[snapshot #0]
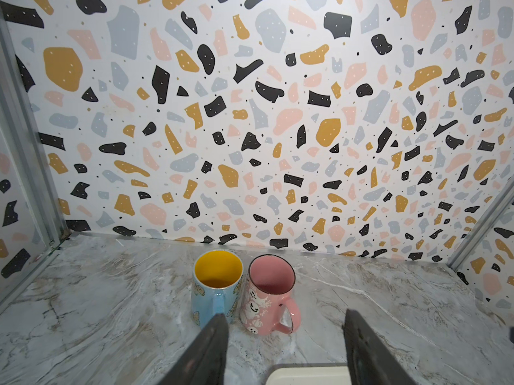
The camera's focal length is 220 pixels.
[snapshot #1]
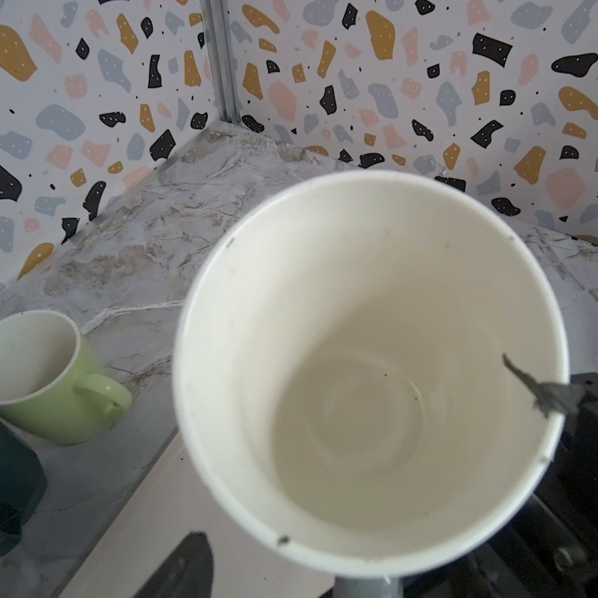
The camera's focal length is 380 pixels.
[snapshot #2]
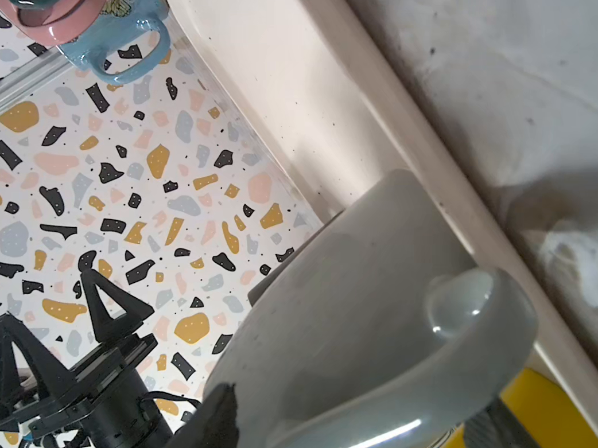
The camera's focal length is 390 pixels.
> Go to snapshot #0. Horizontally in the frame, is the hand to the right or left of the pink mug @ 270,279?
right
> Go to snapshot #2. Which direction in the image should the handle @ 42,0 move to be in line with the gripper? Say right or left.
right
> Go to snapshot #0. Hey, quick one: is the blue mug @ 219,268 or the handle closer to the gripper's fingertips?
the handle
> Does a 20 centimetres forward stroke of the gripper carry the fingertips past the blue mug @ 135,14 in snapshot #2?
nope
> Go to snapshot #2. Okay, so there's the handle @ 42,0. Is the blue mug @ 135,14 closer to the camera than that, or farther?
farther
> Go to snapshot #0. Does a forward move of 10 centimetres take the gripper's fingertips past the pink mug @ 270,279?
nope
